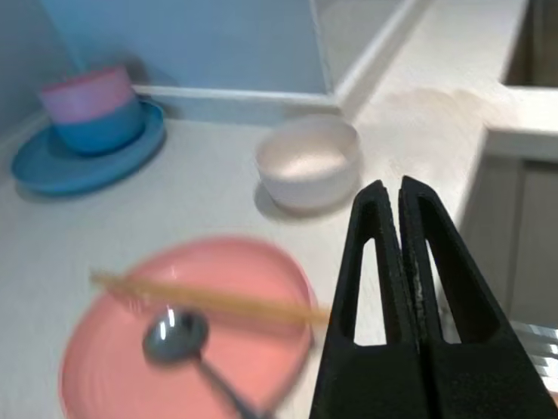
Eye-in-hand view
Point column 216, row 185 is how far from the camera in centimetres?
Maybe 59.3 cm.
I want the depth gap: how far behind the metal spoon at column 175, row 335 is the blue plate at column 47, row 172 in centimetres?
26.0 cm farther.
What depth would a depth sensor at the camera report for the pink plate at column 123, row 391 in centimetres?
Estimated at 38.3 cm.
